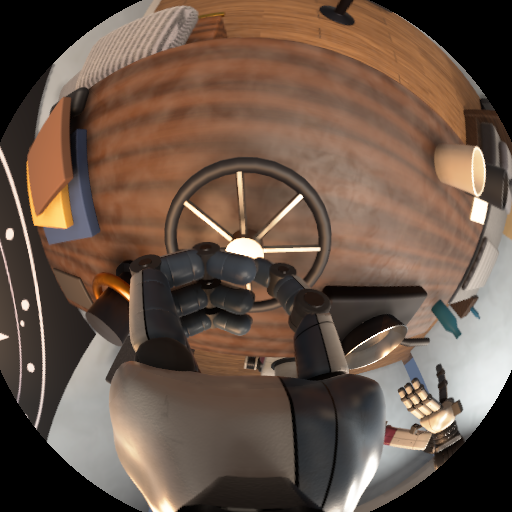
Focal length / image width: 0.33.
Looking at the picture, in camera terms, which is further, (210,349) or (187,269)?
(210,349)

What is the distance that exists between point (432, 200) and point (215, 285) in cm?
38.6

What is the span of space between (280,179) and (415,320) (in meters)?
0.614

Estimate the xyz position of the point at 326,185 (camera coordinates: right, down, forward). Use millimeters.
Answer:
(92, -92, 193)

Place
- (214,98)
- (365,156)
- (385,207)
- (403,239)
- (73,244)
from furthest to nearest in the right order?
(73,244) > (403,239) > (385,207) > (365,156) > (214,98)

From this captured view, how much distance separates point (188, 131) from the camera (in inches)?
6.35

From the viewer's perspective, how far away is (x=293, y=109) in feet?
0.482

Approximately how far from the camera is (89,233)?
0.200 meters

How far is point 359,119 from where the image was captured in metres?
0.142

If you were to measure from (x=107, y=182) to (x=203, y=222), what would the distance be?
195mm

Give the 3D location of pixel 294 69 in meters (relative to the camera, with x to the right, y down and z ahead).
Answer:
(0.049, -0.236, 0.114)

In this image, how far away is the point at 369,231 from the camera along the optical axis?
0.723ft

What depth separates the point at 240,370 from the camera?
1.990 meters

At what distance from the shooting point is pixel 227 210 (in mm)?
214

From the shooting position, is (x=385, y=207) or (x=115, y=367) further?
(x=115, y=367)

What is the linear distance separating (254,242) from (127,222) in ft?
0.737

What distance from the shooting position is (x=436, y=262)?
24.3cm

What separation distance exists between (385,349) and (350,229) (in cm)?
32.7

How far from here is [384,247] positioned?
0.232 metres

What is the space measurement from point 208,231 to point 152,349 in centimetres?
20.7

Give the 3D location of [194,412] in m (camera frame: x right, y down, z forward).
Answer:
(-0.011, 0.028, 0.020)

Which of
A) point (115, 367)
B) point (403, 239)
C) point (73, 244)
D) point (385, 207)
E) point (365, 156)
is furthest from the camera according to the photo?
point (115, 367)

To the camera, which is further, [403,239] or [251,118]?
[403,239]
